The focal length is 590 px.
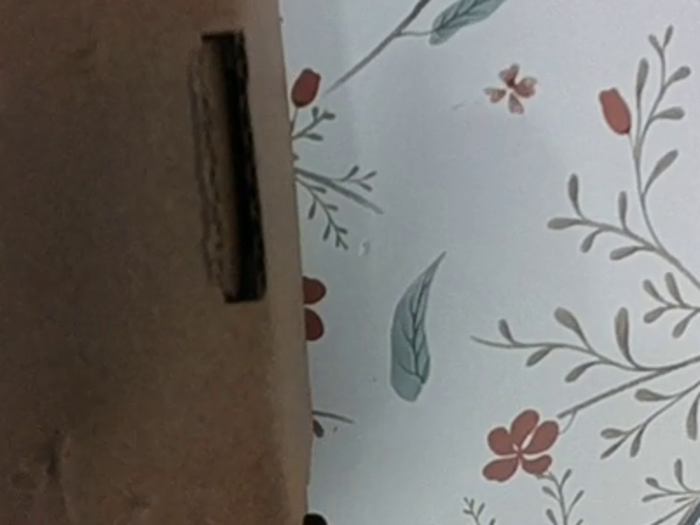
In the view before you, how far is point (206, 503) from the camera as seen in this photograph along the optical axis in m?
0.07

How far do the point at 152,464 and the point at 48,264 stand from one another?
0.089 feet

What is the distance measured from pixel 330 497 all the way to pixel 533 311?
6.2 centimetres

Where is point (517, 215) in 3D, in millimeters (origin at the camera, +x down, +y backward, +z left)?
(-10, -126, -36)

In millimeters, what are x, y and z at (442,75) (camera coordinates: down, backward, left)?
(-40, -122, -20)

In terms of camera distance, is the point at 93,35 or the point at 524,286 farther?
the point at 524,286

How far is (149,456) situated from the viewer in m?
0.07

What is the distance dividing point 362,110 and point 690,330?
0.313 feet

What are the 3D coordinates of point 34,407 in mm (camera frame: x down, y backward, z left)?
(19, -65, 39)

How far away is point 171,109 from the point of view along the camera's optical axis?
0.206ft

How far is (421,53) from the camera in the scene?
0.399ft

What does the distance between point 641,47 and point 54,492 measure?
145 mm

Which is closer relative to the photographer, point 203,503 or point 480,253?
point 203,503

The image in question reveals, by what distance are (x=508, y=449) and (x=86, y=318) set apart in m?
0.10

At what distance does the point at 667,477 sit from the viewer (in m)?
0.14

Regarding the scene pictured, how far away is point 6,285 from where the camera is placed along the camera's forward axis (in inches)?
2.50

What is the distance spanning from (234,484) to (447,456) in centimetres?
7.5

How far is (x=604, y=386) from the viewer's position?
131mm

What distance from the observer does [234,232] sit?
6.5 centimetres

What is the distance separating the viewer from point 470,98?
0.12m
